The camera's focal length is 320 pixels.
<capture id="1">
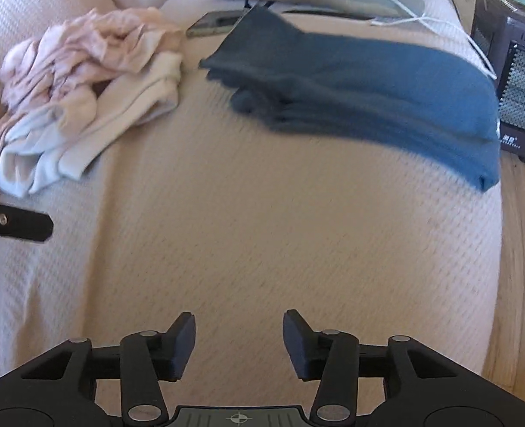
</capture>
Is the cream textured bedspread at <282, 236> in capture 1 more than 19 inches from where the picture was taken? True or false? false
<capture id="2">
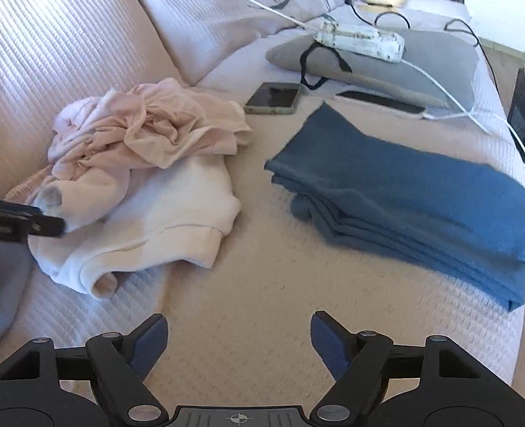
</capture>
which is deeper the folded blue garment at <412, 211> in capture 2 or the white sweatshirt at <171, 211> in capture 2 the white sweatshirt
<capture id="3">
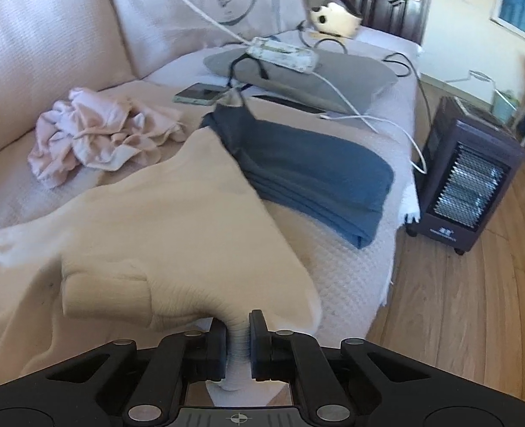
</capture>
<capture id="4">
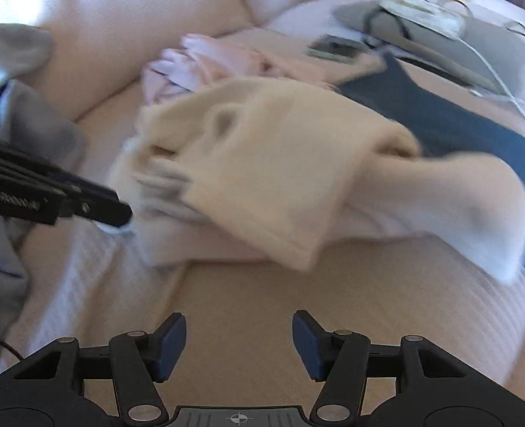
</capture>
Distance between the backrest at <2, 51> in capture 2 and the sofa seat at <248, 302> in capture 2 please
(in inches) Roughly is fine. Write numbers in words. twenty inches
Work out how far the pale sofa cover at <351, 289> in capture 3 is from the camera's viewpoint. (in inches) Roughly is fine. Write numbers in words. thirteen inches
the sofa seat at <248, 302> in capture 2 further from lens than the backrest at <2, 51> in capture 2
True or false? false
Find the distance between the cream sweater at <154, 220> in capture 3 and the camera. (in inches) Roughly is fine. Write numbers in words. twelve inches
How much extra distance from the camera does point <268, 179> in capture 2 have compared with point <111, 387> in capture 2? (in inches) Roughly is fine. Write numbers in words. twelve inches
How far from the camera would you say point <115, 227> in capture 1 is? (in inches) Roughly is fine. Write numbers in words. ten inches
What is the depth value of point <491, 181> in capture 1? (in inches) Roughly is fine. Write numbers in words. nine inches
